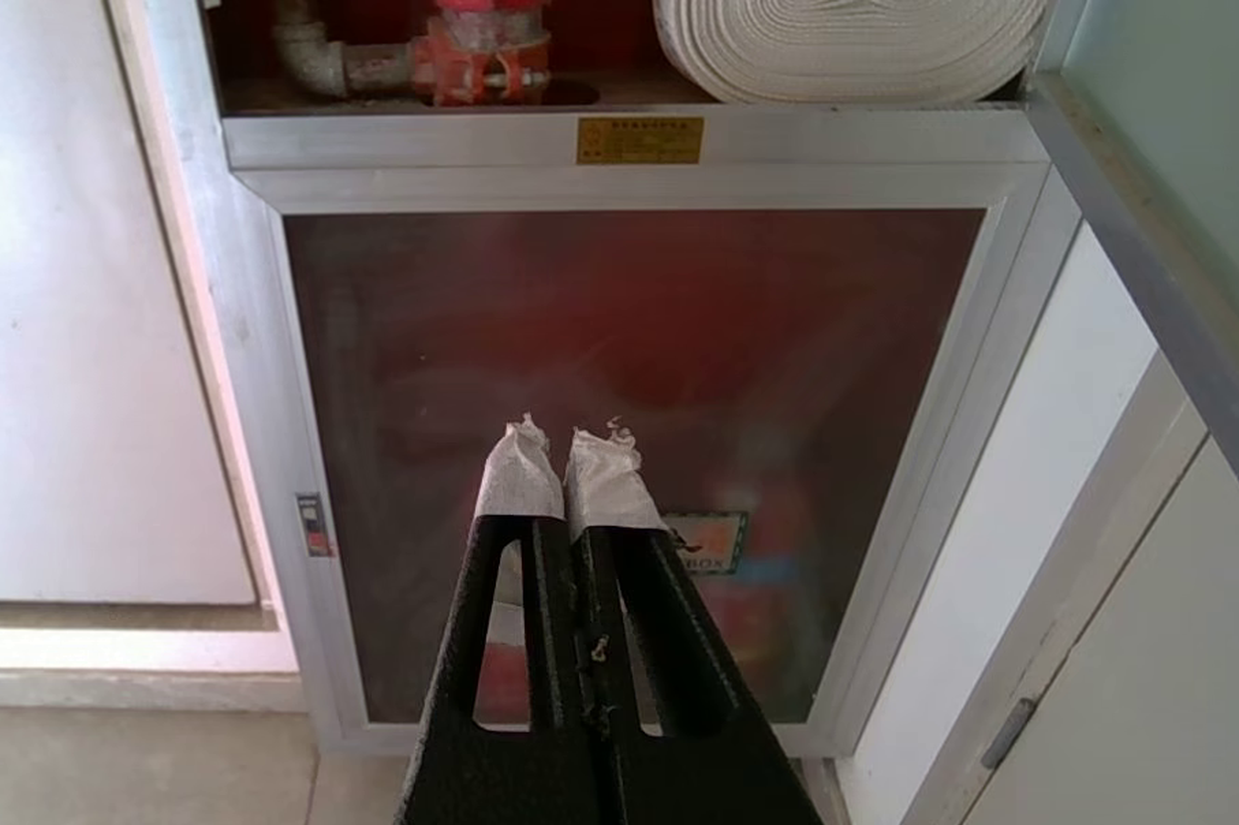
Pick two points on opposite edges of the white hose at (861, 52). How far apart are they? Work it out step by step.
Physical size ≈ 25.3 cm
Opposite edges: (665, 52), (1032, 52)
Size in pixels = 1032 − 665 = 367 px
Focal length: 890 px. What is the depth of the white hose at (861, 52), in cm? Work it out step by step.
Distance = focal length × physical size ÷ size in pixels = 890 × 25.3 ÷ 367 = 61.4 cm
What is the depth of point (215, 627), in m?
1.298
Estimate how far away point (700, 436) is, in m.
0.813
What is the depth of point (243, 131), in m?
0.651
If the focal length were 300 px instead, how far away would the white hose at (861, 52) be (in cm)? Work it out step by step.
Distance = focal length × physical size ÷ size in pixels = 300 × 25.3 ÷ 367 = 20.7 cm
